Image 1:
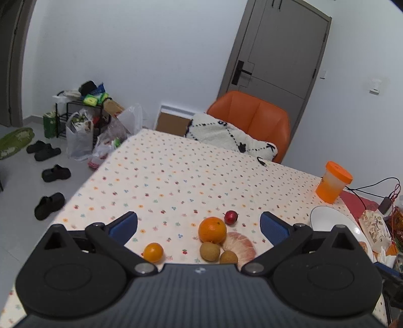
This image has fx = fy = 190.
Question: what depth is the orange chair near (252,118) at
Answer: 3.3 feet

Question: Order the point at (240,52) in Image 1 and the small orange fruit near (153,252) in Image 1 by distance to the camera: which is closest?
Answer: the small orange fruit near (153,252) in Image 1

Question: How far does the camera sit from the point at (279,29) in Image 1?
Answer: 4.1 feet

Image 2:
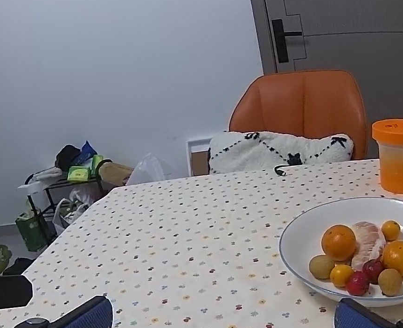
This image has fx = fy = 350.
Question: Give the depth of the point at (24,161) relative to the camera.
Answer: 7.6 feet

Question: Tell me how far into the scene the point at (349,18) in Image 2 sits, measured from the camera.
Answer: 5.2 feet

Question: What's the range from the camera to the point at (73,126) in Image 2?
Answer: 7.0 feet

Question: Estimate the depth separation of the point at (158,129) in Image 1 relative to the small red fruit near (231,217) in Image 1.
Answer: 4.5 feet

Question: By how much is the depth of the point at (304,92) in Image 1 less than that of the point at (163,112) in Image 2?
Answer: 1.5 feet

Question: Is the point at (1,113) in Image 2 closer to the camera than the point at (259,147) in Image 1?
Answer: no

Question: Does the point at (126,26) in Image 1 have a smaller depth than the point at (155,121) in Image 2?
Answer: yes

